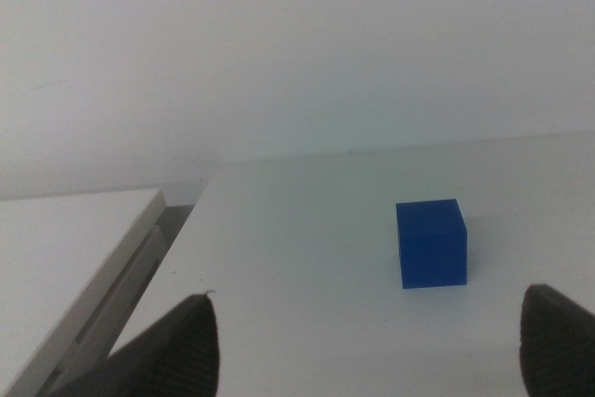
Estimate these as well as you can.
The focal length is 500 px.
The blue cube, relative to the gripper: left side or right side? For the blue cube, it's right.
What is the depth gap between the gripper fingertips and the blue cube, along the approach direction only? 23.5 centimeters in the pointing direction.
